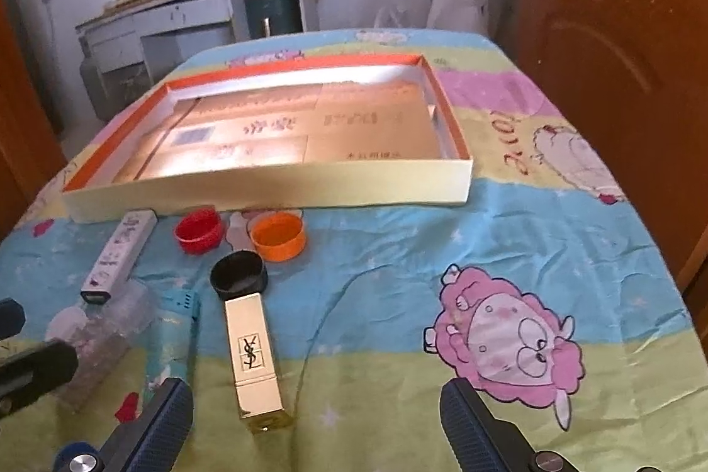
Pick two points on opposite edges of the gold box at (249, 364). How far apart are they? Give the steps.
True size ≈ 1.7 cm
Edge pixels: (232, 368), (272, 359)
Apparent size = √((272 - 232)² + (368 - 359)²) = 41 px
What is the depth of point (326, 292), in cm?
19.6
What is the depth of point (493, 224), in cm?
21.6
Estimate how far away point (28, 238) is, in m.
0.27
